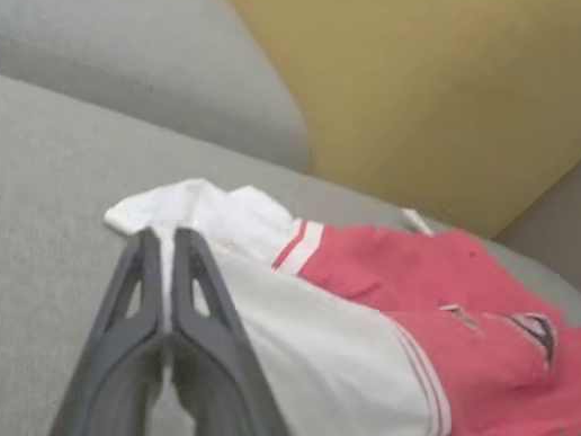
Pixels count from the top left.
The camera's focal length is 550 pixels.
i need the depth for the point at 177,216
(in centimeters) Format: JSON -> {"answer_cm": 29}
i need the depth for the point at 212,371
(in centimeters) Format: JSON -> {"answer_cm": 7}
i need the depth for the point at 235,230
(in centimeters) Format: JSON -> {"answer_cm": 29}
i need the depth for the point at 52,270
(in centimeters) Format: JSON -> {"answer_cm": 23}
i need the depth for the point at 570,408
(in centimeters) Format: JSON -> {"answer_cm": 30}
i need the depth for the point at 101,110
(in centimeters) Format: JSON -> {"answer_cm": 38}
